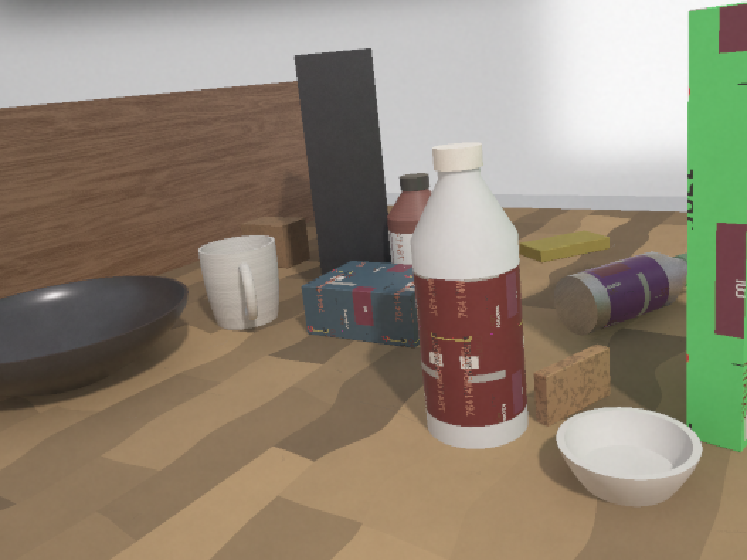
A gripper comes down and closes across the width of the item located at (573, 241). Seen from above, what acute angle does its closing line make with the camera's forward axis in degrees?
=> roughly 19 degrees
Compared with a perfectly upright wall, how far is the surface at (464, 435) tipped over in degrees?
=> roughly 0 degrees
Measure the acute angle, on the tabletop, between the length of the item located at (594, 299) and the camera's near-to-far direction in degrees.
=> roughly 64 degrees
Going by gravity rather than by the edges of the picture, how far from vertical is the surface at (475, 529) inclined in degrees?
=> roughly 90 degrees
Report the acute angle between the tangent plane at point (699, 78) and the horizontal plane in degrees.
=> roughly 90 degrees
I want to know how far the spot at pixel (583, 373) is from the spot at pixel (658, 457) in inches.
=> roughly 3.1in
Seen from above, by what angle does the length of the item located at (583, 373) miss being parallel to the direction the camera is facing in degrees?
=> roughly 58 degrees
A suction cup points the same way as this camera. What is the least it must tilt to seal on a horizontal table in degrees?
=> roughly 73 degrees
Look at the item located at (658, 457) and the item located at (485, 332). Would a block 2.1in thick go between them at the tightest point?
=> no
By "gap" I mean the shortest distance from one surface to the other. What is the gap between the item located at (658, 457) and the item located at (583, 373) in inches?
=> roughly 1.2in
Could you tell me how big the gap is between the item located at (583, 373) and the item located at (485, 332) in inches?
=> roughly 0.2in
